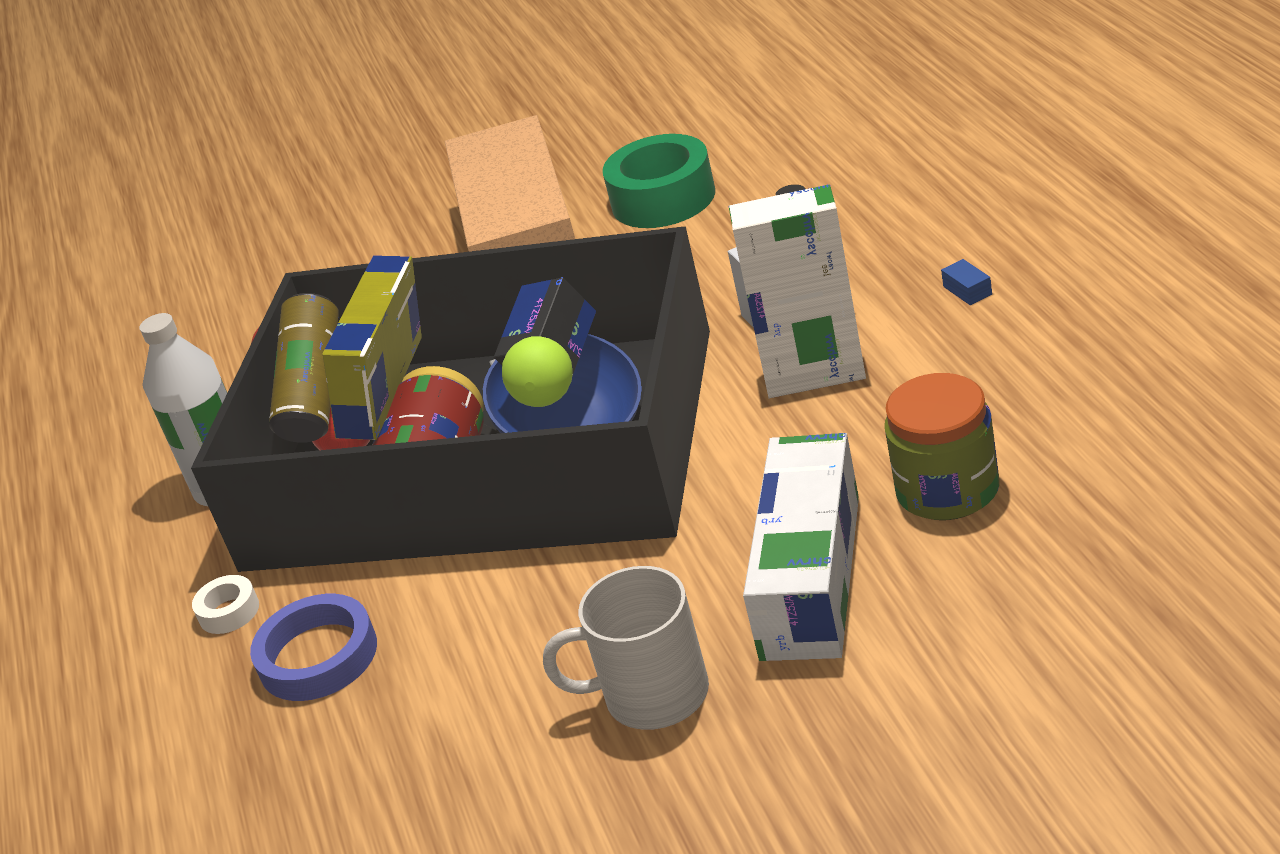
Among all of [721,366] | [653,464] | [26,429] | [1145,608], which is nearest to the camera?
[1145,608]

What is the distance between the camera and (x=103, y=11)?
284.0 cm

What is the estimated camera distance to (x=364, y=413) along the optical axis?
5.306 ft

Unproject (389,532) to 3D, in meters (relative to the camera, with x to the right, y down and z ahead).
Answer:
(-0.216, 0.091, 1.624)

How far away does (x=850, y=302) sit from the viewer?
5.431 feet

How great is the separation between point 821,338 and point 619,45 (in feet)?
2.688

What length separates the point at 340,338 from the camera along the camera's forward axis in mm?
1610

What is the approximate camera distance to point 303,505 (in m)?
1.616

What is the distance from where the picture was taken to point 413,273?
1736 millimetres

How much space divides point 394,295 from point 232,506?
0.233 m

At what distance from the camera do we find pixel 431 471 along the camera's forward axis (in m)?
1.574

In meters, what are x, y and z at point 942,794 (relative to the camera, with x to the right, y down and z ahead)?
(0.210, 0.255, 1.307)

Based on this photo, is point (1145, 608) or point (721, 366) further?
point (721, 366)

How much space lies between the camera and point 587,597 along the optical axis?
1409mm

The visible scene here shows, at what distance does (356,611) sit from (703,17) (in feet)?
3.622

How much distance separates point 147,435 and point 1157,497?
983 mm

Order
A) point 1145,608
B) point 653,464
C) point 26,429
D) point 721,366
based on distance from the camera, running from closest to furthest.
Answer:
point 1145,608
point 653,464
point 721,366
point 26,429

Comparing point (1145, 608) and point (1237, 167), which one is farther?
point (1237, 167)

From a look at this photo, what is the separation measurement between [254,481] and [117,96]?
115.4 centimetres

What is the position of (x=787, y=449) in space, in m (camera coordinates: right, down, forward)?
(0.120, 0.018, 1.534)

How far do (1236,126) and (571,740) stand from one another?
3.215ft

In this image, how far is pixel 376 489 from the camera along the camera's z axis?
159.5cm
